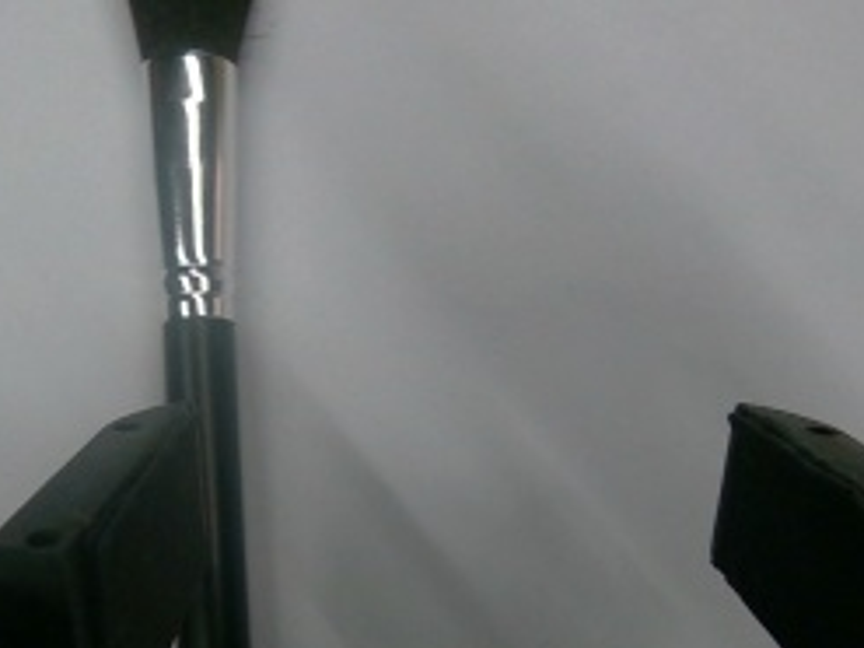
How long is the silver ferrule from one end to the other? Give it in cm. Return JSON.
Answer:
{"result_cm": 4.5}
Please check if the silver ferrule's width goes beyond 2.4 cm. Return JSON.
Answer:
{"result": false}
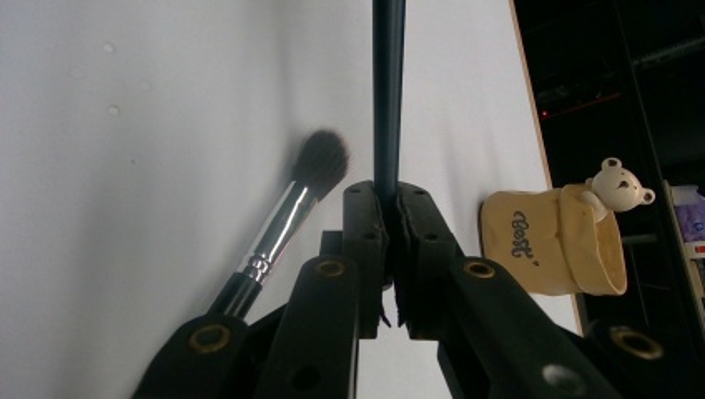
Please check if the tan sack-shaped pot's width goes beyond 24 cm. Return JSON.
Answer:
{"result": false}
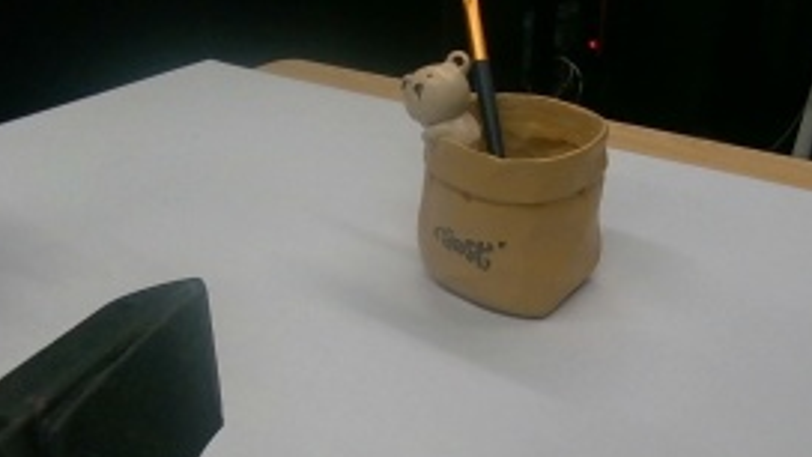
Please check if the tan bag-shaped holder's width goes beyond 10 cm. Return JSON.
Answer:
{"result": false}
